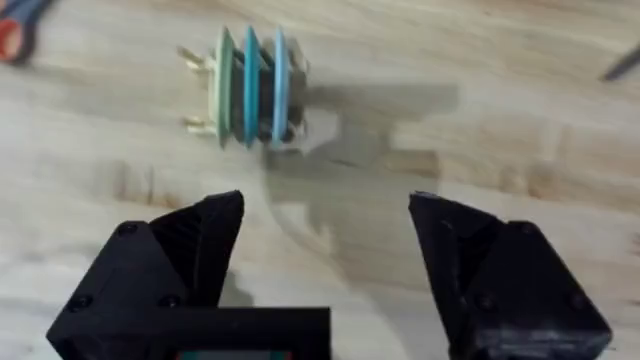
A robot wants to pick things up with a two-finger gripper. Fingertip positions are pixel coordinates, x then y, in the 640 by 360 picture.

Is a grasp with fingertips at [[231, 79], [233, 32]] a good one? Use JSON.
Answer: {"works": false, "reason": "too_narrow"}

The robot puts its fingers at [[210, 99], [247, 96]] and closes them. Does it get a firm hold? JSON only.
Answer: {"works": true}

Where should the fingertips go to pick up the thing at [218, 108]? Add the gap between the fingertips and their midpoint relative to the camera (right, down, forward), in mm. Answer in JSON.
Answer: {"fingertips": [[211, 88], [248, 91]], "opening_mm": 34, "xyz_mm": [-87, -78, 336]}

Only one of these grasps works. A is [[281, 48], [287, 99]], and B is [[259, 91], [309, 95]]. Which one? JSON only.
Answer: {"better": "B", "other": "too_narrow"}

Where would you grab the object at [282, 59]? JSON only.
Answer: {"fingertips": [[267, 89], [301, 92]]}

